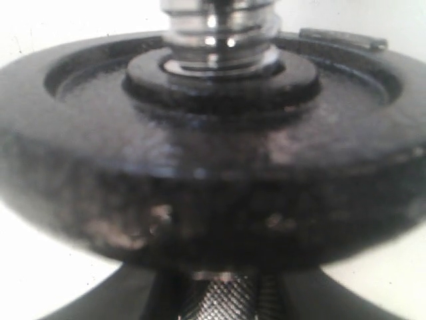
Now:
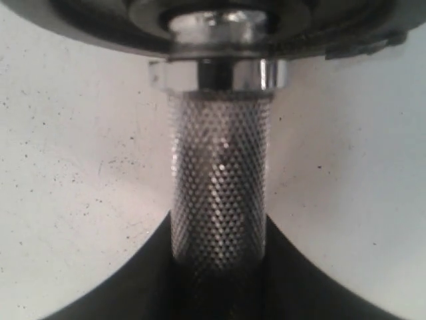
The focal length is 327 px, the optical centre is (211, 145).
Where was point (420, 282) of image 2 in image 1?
[417, 246]
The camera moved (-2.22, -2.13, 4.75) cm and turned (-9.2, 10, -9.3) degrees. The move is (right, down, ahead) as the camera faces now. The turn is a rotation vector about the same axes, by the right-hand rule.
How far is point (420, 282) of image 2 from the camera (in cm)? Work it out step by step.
In image 1: (417, 246)
Lens distortion: small
With the camera's turn undone = (417, 246) rotated by (9.2, -10, 9.3) degrees = (326, 209)
Parallax in x = 326 - 420 = -94 px
Pixels from centre = 326 - 211 = 115 px
Depth = (focal length * move right - pixels from centre * move ahead) / parallax = (327 * (-2.22) - 115 * 4.75) / (-94) = (-725.94 - 546.25) / (-94) = -1272.19 / (-94) = 13.5 cm
